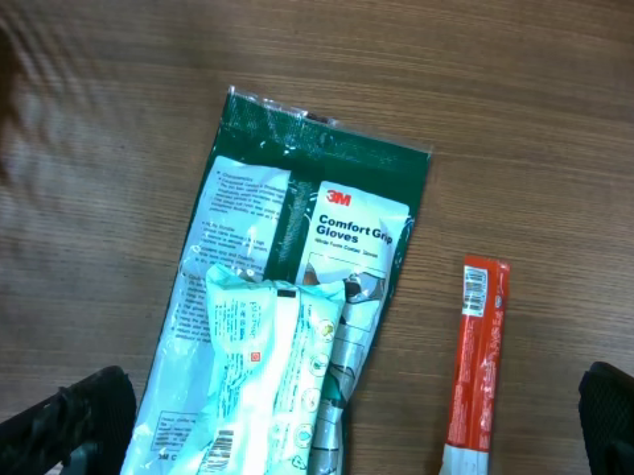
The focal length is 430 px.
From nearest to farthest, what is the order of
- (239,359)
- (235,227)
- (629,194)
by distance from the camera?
(239,359) → (235,227) → (629,194)

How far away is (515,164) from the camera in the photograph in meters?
0.29

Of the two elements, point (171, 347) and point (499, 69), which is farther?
point (499, 69)

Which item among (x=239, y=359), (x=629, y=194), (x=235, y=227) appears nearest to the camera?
(x=239, y=359)

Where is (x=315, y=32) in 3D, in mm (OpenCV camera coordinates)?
(-1, -145, 303)

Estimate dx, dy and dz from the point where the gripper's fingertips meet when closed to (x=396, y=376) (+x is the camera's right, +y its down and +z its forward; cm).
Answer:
(4.4, 5.7, 18.2)

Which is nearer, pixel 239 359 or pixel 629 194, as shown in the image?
pixel 239 359

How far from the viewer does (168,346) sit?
258 mm

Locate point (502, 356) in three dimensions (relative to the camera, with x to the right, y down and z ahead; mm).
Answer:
(126, 81, 279)

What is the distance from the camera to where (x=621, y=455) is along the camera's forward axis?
0.07 metres

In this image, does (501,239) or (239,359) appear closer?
(239,359)

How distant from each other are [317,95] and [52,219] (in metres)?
0.19

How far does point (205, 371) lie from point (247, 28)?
0.23 metres

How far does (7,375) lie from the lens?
27.3 centimetres

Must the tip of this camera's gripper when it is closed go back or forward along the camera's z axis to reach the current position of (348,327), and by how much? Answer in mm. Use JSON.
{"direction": "forward", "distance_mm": 167}

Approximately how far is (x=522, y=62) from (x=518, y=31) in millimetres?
25

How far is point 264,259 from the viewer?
27.1 centimetres

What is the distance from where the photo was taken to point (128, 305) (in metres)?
0.28

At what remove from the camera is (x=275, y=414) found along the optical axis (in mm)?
236

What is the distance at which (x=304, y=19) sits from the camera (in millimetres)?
304

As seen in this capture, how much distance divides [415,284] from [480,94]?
14.6 cm

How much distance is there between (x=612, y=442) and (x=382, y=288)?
193 mm

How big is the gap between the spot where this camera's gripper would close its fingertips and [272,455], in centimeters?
16.7

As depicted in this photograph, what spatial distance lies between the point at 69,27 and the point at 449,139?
0.27m

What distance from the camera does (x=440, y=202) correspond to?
0.29 metres

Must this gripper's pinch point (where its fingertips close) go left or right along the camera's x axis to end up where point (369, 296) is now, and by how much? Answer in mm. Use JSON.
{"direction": "right", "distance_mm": 25}

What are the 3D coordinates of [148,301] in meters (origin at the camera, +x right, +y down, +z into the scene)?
(-0.105, 0.040, 0.279)
